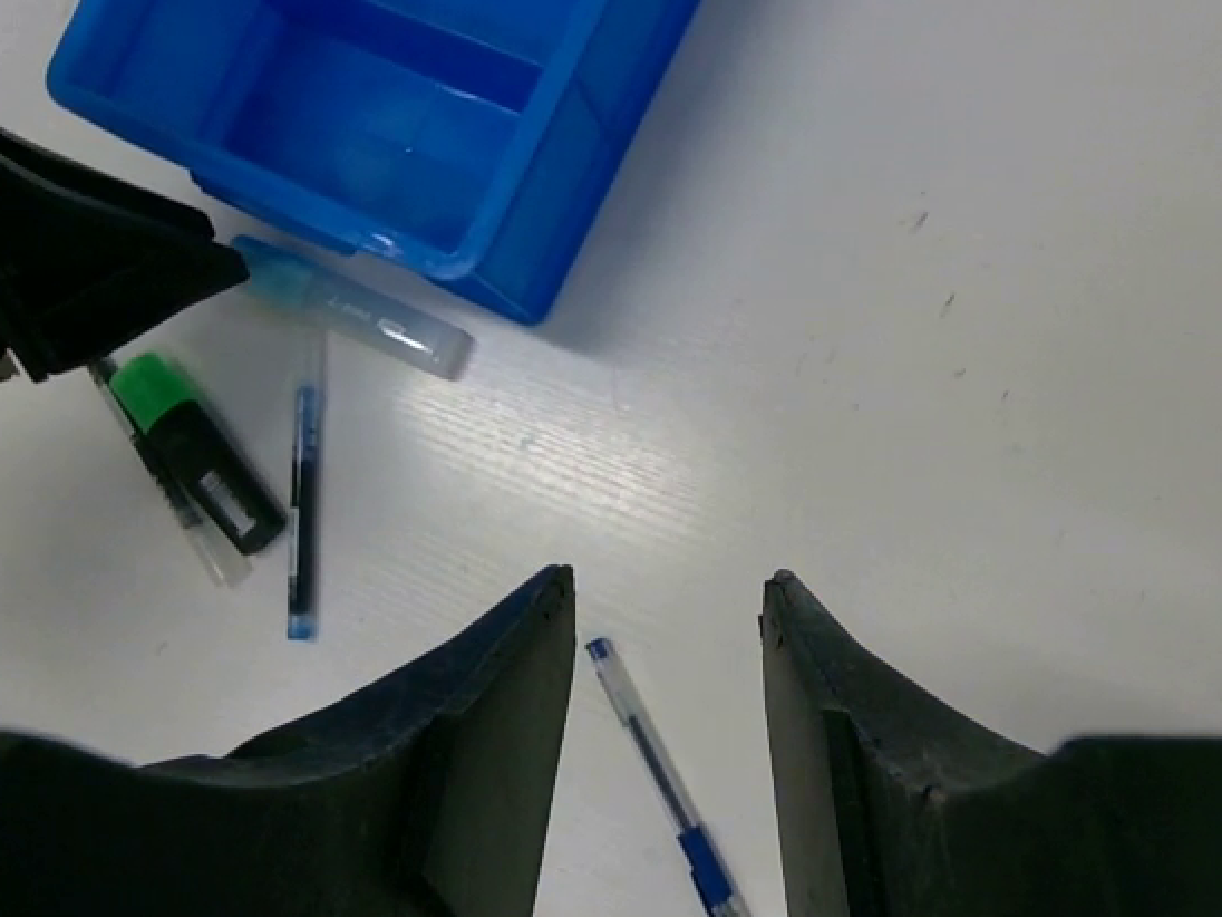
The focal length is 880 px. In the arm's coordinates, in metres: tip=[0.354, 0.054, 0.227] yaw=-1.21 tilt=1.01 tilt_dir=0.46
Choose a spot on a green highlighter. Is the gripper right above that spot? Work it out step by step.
Green highlighter: pixel (152, 387)
Spot straight below the gripper: (771, 588)
Error right in the image: about -0.277 m
Error up in the image: about 0.090 m
Image right, in the arm's axes = (cos(yaw), sin(yaw)) = (cos(-1.21), sin(-1.21)) = (0.353, -0.936)
Image up, in the arm's axes = (-sin(yaw), cos(yaw)) = (0.936, 0.353)
Move = error right * image right + error up * image up = -0.277 * (0.353, -0.936) + 0.090 * (0.936, 0.353) = (-0.014, 0.291) m
New position = tip + move = (0.354, 0.054) + (-0.014, 0.291) = (0.340, 0.345) m
Distance to move = sqrt((-0.014)^2 + 0.291^2) = 0.291 m
Lined up (within 0.02 m)? 0.291 >= 0.02, so no
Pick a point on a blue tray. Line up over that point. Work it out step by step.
Blue tray: pixel (429, 108)
Spot straight below the gripper: (771, 588)
Error right in the image: about -0.152 m
Error up in the image: about 0.217 m
Image right, in the arm's axes = (cos(yaw), sin(yaw)) = (cos(-1.21), sin(-1.21)) = (0.353, -0.936)
Image up, in the arm's axes = (-sin(yaw), cos(yaw)) = (0.936, 0.353)
Move = error right * image right + error up * image up = -0.152 * (0.353, -0.936) + 0.217 * (0.936, 0.353) = (0.149, 0.219) m
New position = tip + move = (0.354, 0.054) + (0.149, 0.219) = (0.503, 0.273) m
Distance to move = sqrt(0.149^2 + 0.219^2) = 0.265 m
Lined up before moving (within 0.02 m)? 0.265 >= 0.02, so no
